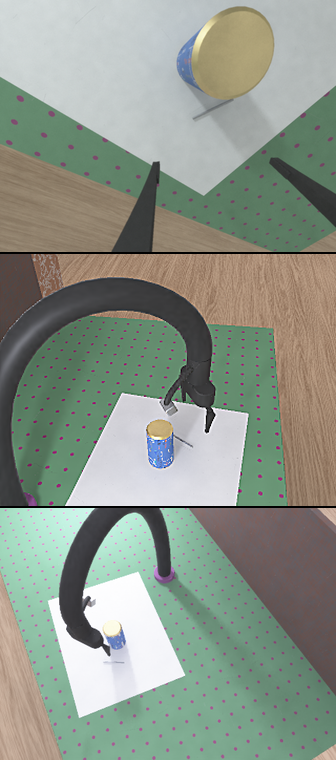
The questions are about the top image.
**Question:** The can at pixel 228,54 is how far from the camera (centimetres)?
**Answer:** The camera is 10.3 centimetres from the can at pixel 228,54.

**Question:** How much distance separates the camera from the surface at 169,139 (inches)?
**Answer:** It's about 10.6 inches away.

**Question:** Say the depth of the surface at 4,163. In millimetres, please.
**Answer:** Roughly 1222 millimetres.

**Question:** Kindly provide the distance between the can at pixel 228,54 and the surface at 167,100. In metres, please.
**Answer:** About 0.144 metres apart.

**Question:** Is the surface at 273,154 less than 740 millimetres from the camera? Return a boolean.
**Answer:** true

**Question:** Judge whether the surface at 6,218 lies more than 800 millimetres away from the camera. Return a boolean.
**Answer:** true

